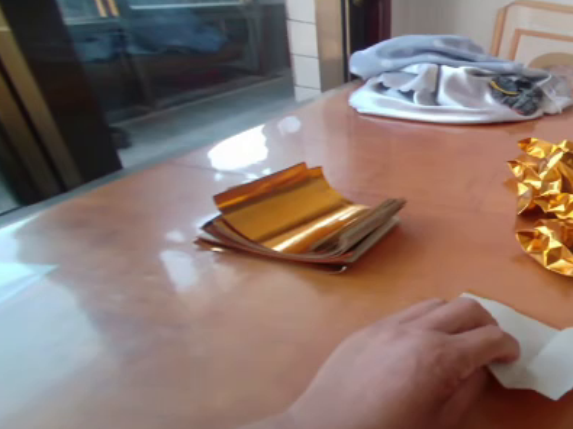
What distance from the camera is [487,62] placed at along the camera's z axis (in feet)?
2.92

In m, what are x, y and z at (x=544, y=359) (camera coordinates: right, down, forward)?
(0.161, 0.139, 0.298)

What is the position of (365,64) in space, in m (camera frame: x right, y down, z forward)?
(0.134, -0.412, 0.988)

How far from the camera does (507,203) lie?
0.55 meters

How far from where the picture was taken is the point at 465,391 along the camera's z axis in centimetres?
27.6

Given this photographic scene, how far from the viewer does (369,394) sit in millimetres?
260

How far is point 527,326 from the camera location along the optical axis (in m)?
0.36

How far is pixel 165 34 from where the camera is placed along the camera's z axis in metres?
1.28

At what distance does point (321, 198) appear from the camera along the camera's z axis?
53.6 cm

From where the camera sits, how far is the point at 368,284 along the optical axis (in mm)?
442

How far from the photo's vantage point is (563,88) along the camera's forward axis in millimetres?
940
